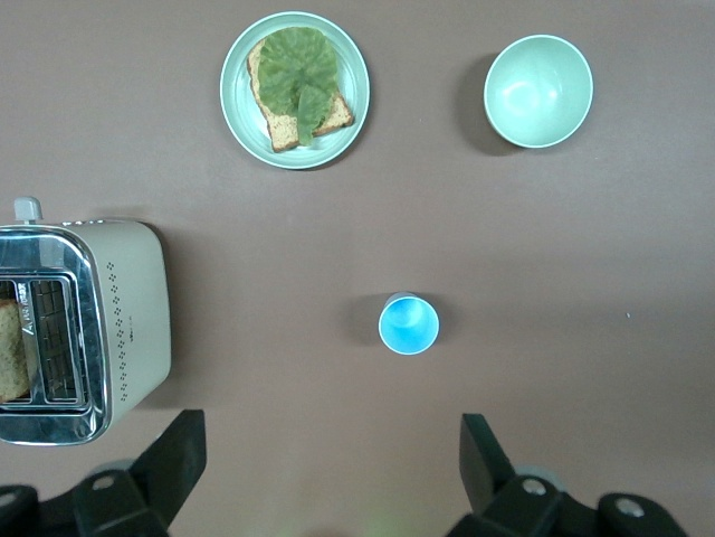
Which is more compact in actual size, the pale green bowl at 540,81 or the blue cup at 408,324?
The blue cup
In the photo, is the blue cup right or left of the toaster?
Right
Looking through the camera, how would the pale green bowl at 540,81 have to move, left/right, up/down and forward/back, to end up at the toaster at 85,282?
531 millimetres to the left; 264 millimetres down; 111 millimetres back
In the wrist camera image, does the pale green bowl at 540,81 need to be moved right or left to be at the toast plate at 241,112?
Left
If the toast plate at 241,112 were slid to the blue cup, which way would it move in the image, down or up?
Down
